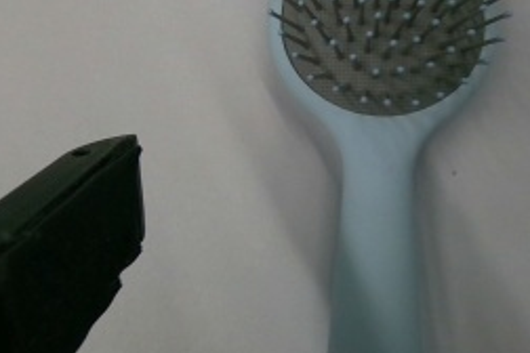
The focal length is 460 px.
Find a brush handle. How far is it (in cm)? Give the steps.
Position in the image: (377, 330)
Edges: (337, 247), (417, 247)
Size in the image = 417 - 337 = 80 px
Actual size ≈ 2.3 cm
Depth = focal length × actual size / size in the image = 460 × 2.3 / 80 = 13.2 cm
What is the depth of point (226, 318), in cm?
14.1
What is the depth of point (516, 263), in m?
0.138
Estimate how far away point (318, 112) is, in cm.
13.7
